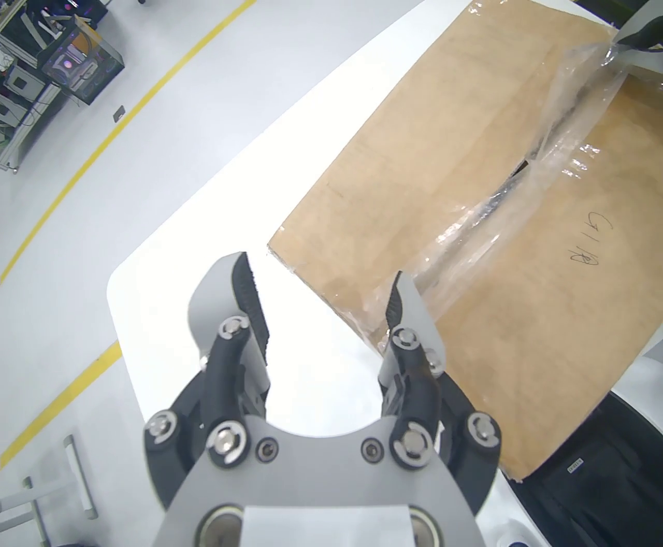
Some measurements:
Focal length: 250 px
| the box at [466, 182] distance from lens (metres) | 0.173 |
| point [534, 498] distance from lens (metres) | 0.472 |
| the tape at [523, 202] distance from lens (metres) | 0.159 |
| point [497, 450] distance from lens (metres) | 0.067 |
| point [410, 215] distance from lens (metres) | 0.181 |
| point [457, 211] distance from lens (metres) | 0.171 |
